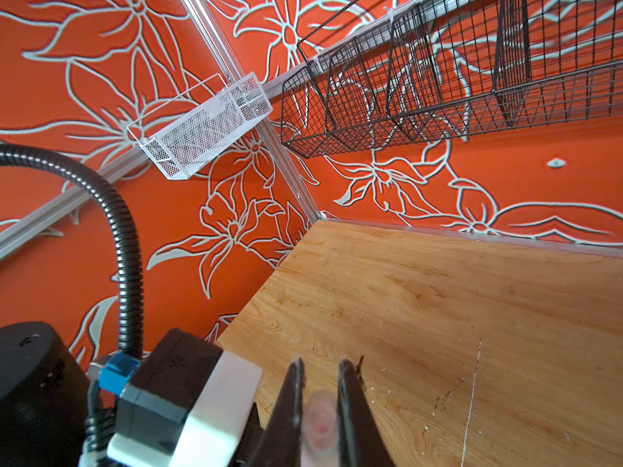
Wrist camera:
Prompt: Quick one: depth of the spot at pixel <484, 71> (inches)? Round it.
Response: roughly 14 inches

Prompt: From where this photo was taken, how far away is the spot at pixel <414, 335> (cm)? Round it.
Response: roughly 44 centimeters

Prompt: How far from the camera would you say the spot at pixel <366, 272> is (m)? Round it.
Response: roughly 0.60 meters

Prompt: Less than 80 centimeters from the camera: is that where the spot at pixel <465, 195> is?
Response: yes

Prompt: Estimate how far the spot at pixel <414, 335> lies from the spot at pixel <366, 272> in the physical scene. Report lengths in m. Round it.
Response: roughly 0.18 meters

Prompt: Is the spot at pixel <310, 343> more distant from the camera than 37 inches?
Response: no

